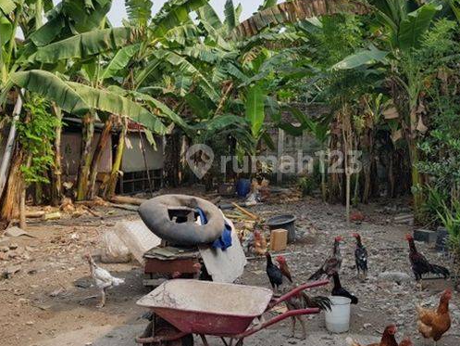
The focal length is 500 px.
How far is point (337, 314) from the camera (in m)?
4.89
